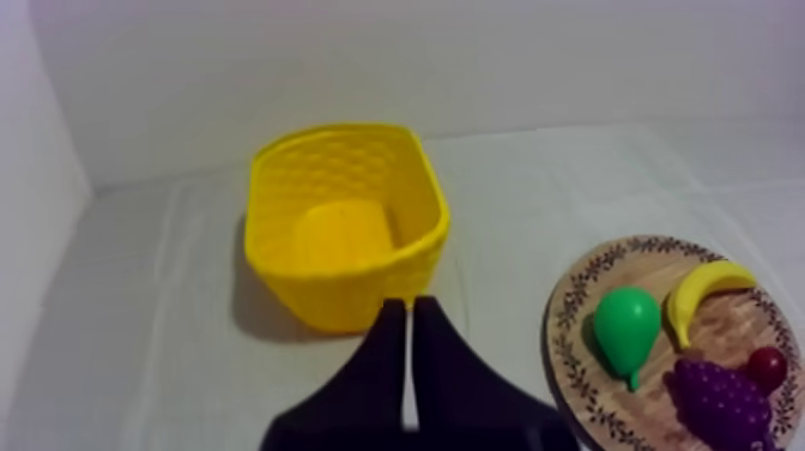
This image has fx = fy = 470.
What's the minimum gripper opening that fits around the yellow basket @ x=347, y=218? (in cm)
about 19.5 cm

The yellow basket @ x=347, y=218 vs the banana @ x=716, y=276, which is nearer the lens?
the banana

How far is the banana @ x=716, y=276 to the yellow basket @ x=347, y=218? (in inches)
about 18.3 in

